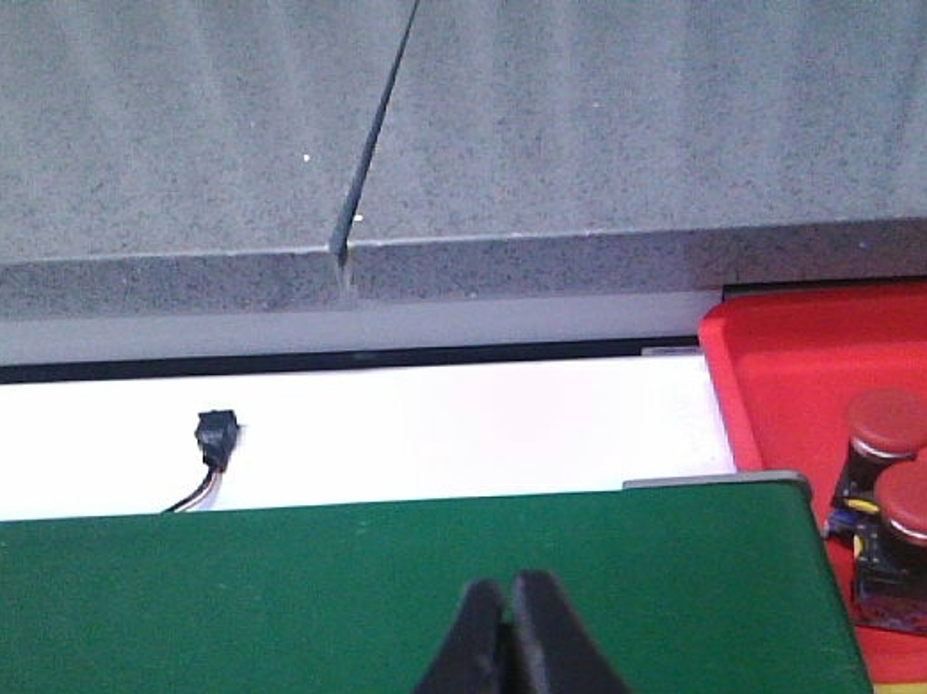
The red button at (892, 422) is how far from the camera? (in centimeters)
38.1 centimeters from the camera.

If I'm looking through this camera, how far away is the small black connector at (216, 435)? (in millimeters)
502 millimeters.

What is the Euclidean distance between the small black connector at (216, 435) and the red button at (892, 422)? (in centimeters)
My estimate is 35.3 centimeters.

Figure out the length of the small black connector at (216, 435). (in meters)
0.033 meters end to end.

